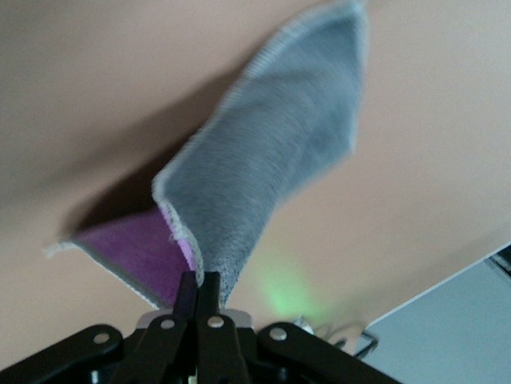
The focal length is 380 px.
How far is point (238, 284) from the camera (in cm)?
44.0
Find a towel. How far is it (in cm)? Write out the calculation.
Position in the image: (284, 125)
Edges: (132, 288), (366, 51)
Apparent size = sqrt((366 - 132)**2 + (288 - 51)**2) = 333 px
Actual size ~ 24.2 cm
Distance = focal length * actual size / apparent size = 380 * 24.2 / 333 = 27.6 cm
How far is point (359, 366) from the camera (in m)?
0.094
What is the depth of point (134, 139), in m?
0.262
